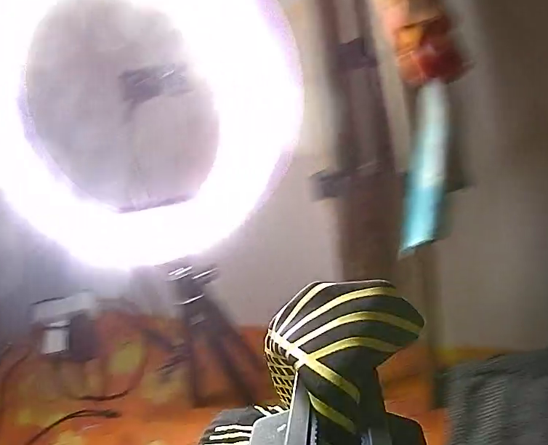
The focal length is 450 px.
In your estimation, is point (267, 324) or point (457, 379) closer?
point (457, 379)

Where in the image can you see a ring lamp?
(131, 99)

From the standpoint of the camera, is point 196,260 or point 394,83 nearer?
point 394,83

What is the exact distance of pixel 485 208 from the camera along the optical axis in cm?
38.4

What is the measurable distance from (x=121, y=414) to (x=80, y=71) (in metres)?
0.41

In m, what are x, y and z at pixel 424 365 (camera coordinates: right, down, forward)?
(0.168, 0.160, 0.463)

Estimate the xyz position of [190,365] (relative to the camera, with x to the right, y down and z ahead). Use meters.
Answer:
(-0.092, 0.150, 0.453)

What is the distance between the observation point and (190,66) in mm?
365

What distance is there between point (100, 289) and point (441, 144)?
601 millimetres

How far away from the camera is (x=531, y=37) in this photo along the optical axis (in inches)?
11.37

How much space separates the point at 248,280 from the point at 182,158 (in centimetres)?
21.7

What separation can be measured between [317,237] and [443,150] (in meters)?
0.22

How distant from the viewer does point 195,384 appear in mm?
489

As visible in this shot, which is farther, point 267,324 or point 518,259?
point 267,324

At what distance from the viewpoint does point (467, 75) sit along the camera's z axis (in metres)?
0.33

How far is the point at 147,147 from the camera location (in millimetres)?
392

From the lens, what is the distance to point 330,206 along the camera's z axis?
34.9 cm

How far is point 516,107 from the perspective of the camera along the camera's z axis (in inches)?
12.76
